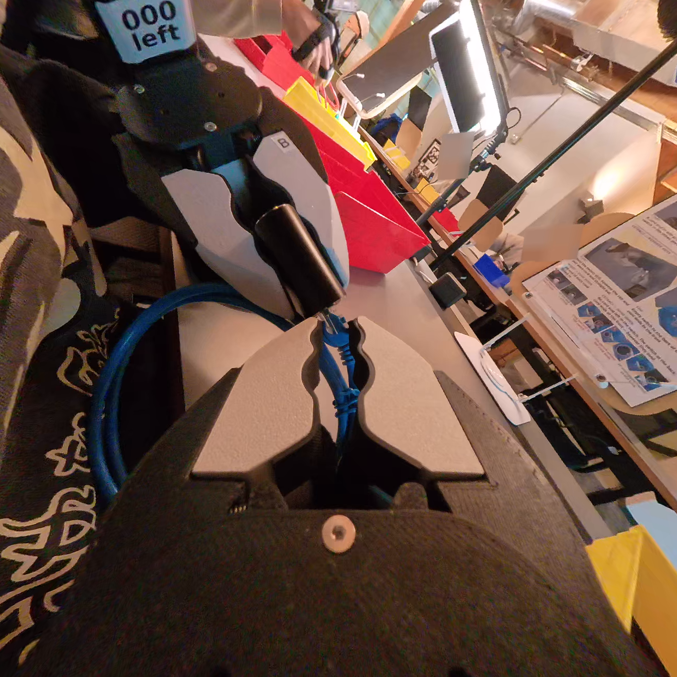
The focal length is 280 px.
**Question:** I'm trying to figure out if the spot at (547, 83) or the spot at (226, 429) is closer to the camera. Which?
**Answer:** The spot at (226, 429)

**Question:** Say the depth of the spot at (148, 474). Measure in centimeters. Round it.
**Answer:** Approximately 6 cm

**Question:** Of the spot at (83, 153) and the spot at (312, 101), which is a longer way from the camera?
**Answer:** The spot at (312, 101)

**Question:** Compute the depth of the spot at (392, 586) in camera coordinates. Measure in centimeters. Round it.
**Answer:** Approximately 4 cm

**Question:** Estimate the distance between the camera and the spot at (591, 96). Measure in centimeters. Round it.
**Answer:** Approximately 388 cm

